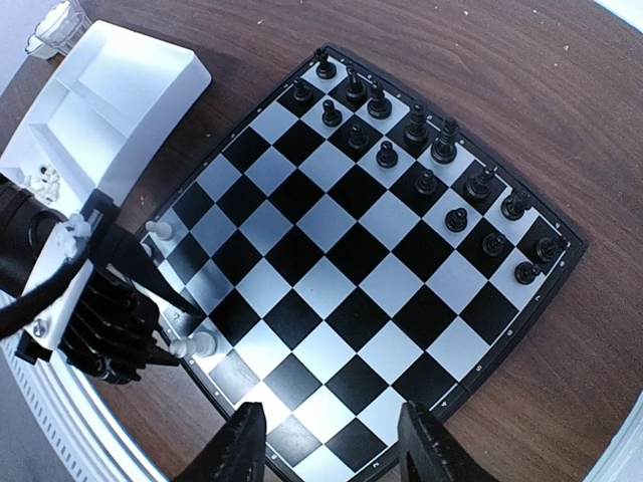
The camera sees the spot at (232, 108) at a depth of 30.1 cm.
Along the camera's viewing axis, the spot at (508, 187) is 22.2 cm out.
Measured from the camera, the spot at (521, 305) is 20.3 cm away.
The segment joining the spot at (232, 108) and the spot at (379, 125) has a length of 14.4 cm.
In camera coordinates, the spot at (361, 168) has a depth of 24.5 cm.
The distance from the camera to the spot at (58, 48) is 35.0 cm.
